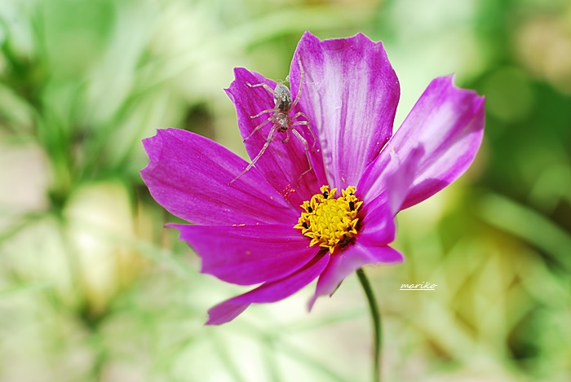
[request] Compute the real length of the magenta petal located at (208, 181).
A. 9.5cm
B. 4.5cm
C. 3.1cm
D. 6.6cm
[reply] C.
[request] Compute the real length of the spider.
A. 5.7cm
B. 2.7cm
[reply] B.
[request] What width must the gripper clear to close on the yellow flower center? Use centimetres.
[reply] 1.4cm
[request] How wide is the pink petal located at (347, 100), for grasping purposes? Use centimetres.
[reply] 1.8cm
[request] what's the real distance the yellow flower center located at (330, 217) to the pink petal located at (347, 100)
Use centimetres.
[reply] 2.2cm
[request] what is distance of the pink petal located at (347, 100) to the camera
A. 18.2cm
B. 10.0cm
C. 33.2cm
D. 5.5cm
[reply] A.
